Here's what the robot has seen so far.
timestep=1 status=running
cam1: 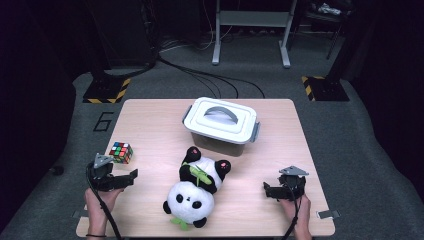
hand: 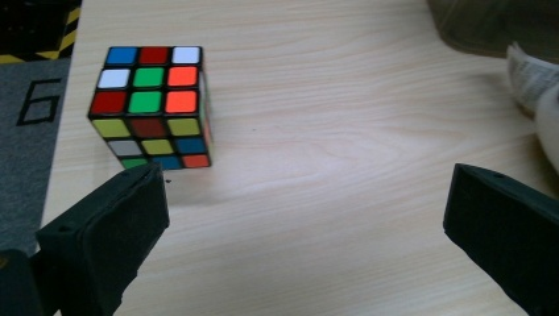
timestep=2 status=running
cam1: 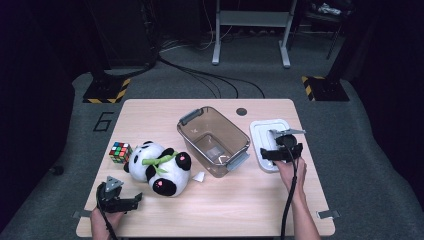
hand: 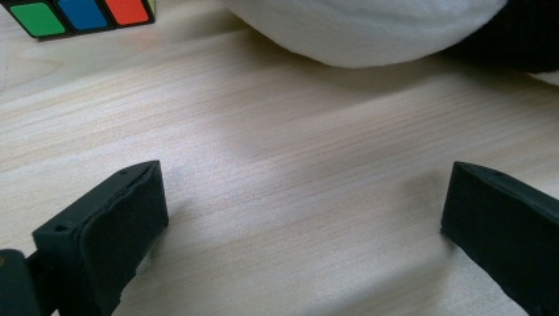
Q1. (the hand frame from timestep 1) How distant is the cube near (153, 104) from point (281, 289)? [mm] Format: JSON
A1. {"result_mm": 122}

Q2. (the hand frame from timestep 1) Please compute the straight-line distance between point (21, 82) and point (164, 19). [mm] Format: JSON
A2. {"result_mm": 1156}

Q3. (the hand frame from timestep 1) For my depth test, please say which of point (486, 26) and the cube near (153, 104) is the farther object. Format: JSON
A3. {"result": "point (486, 26)"}

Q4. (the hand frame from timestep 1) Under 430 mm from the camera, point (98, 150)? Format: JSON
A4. {"result": true}

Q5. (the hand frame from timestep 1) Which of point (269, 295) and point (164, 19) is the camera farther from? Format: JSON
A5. {"result": "point (164, 19)"}

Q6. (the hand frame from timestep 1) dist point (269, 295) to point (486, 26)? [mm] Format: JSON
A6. {"result_mm": 292}

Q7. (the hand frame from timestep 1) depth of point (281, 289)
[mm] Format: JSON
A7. {"result_mm": 160}

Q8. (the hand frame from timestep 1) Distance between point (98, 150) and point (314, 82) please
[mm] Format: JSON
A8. {"result_mm": 174}

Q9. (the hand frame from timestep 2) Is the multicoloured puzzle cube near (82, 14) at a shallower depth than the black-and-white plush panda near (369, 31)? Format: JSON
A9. {"result": false}

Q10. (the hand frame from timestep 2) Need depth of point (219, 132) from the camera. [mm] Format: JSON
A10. {"result_mm": 112}

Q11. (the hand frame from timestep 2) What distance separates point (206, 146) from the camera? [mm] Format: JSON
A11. {"result_mm": 110}

